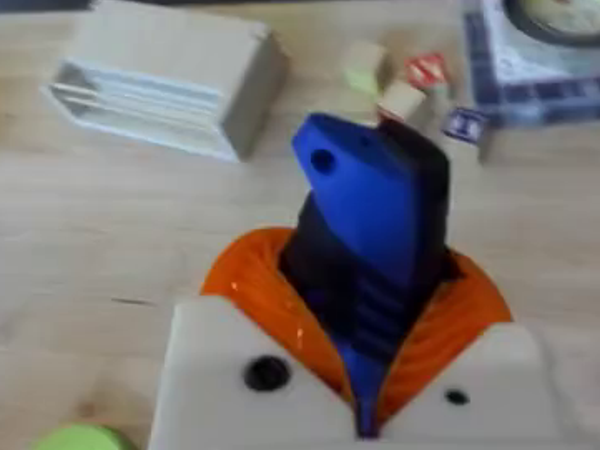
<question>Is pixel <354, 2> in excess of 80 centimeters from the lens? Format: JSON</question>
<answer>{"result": false}</answer>
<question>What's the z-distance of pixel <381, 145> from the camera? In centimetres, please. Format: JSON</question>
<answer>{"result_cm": 16.9}</answer>
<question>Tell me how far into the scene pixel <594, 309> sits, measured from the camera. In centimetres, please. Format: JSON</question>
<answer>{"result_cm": 40.7}</answer>
